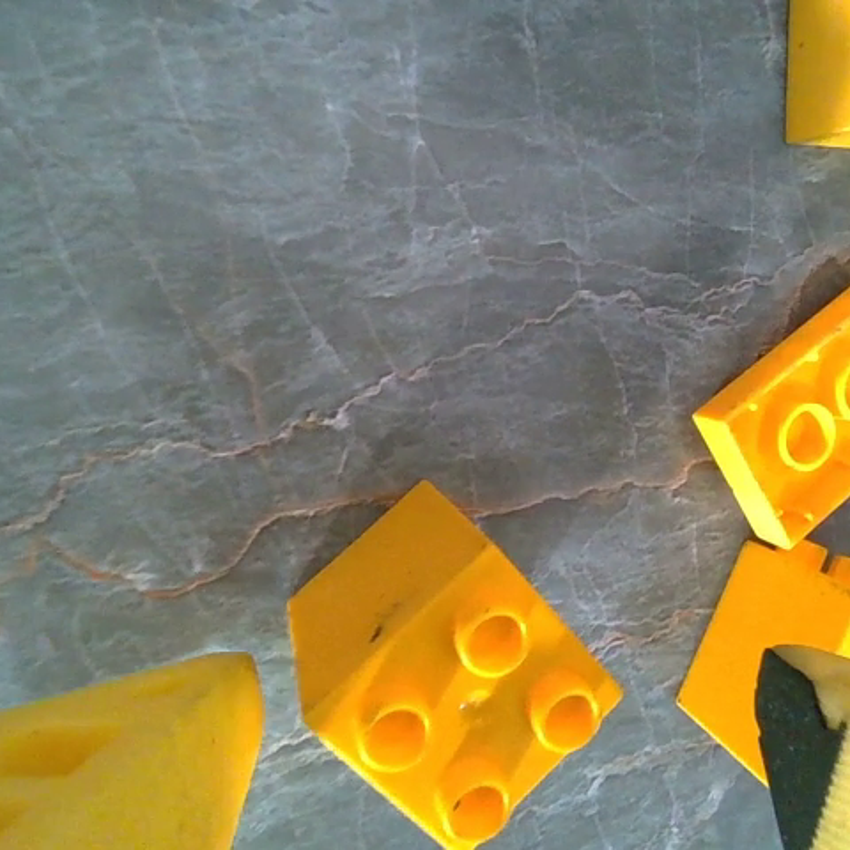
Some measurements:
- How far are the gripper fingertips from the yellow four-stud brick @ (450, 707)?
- approx. 10 millimetres
